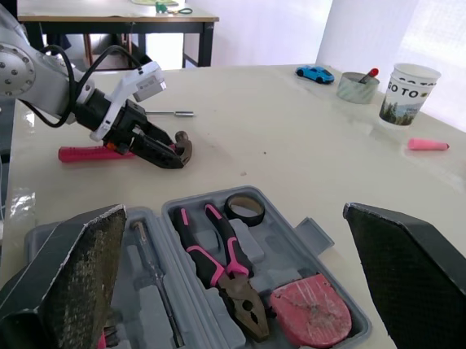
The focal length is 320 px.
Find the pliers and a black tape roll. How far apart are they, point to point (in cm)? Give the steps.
Pliers: at (243, 304), depth ≈ 25.5 cm
Black tape roll: at (243, 201), depth ≈ 35.1 cm
Gap in the image plane ≈ 8.2 cm
Depth gap = 35.1 − 25.5 = 9.6 cm
Distance = √(gap in the image plane² + depth gap²) = √(8.2² + 9.6²) = 12.6 cm
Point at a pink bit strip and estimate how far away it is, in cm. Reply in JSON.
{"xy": [220, 270], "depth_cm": 27.1}
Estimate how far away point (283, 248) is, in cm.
30.6
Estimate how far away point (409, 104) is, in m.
0.54
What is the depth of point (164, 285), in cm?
26.5
